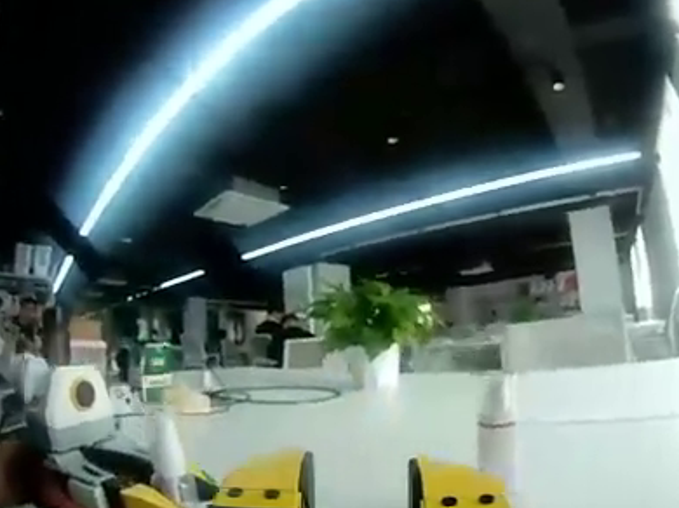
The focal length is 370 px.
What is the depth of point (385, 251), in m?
5.832
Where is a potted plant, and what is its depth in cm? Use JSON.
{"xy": [376, 317], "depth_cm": 99.8}
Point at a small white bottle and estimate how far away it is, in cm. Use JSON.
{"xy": [500, 401], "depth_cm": 27.5}
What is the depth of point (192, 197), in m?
3.906
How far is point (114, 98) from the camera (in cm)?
217.4
